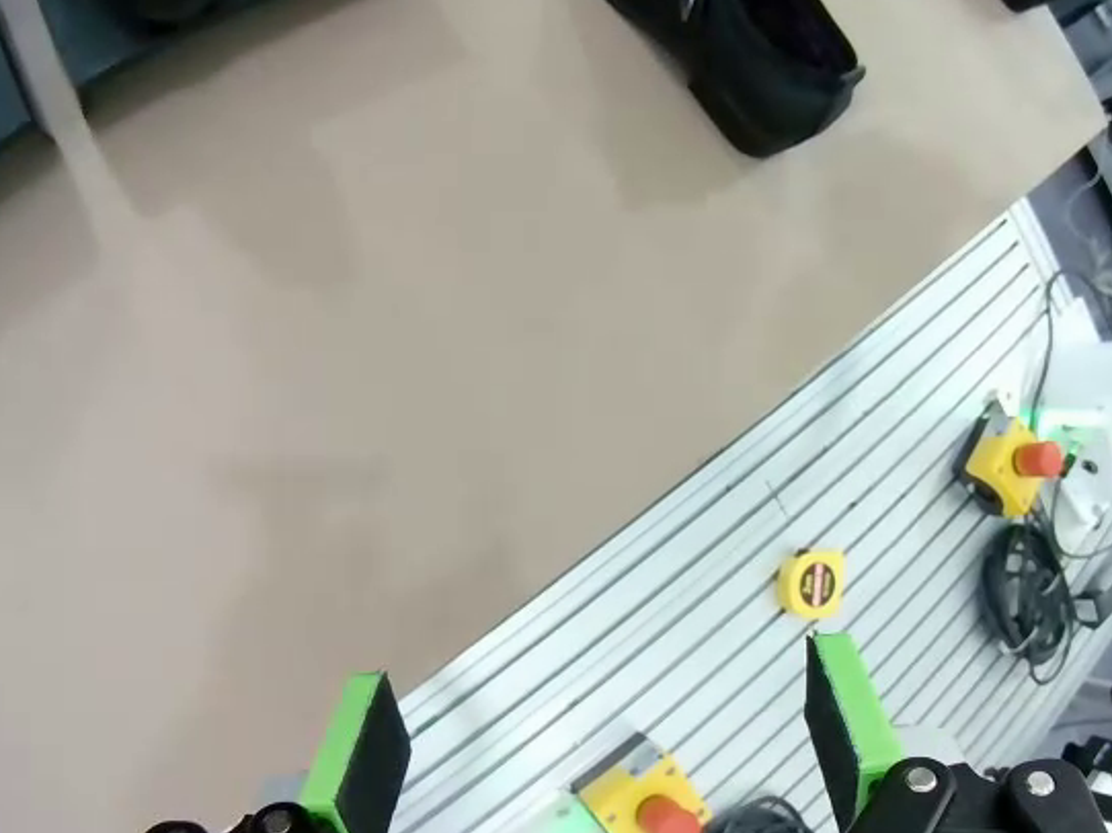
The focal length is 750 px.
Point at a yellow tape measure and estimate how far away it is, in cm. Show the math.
Pixel: (813, 583)
Edges: (810, 550), (810, 620)
Span in pixels = 620 - 550 = 70 px
Actual span ≈ 6.1 cm
Depth = focal length × actual span / span in pixels = 750 × 6.1 / 70 = 65.4 cm
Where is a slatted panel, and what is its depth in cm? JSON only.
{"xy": [753, 552], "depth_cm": 62.7}
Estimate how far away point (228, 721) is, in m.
0.353
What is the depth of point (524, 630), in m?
0.558
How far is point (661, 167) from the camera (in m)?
0.450
